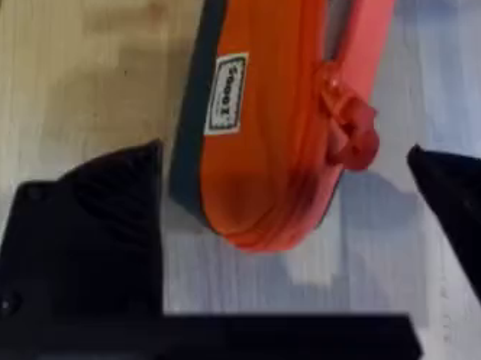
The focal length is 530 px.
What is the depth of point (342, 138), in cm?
18.8
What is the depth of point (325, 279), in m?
0.263
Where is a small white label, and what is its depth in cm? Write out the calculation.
Position in the image: (223, 114)
Edge pixels: (221, 133), (230, 56)
Size in pixels = √((230 − 221)² + (133 − 56)²) = 78 px
Actual size ≈ 3.6 cm
Depth = focal length × actual size / size in pixels = 530 × 3.6 / 78 = 24.5 cm
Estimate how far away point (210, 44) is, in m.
0.267
